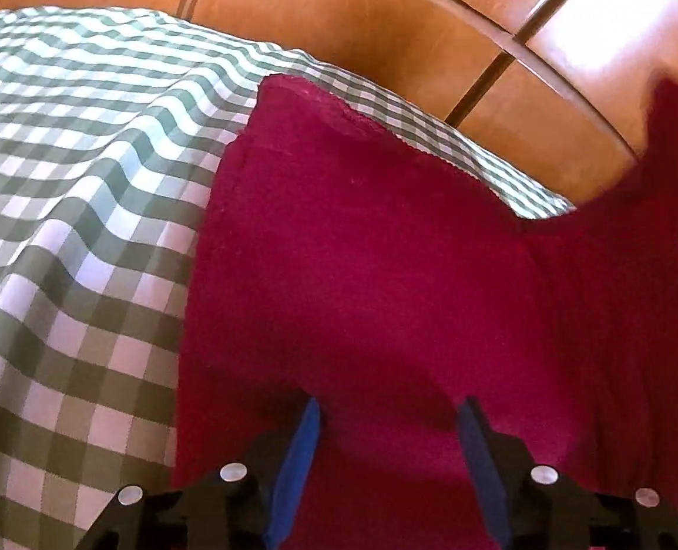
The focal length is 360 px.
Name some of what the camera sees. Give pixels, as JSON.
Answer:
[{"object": "red garment", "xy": [387, 277]}, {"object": "checked cloth", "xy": [46, 253]}]

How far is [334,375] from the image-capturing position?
0.409 ft

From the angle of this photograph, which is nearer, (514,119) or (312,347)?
(312,347)

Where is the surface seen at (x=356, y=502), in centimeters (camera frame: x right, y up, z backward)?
(0.4, -7.4, -10.3)

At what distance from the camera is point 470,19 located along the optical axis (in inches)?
13.60

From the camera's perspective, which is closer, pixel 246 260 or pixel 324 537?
pixel 324 537

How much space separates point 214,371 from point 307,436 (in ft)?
0.127

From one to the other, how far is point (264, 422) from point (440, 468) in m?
0.066

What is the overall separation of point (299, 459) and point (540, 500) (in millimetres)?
63

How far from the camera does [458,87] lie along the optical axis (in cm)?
42.1

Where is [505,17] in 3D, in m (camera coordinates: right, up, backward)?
(0.188, 0.331, -0.333)

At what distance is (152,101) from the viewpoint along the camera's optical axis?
206 millimetres

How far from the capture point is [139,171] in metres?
0.162

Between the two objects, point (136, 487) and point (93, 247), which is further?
point (93, 247)

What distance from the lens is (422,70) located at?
410 millimetres

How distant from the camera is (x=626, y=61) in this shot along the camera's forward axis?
32.6 centimetres

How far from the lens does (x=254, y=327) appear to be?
12.5cm

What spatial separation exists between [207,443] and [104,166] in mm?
132
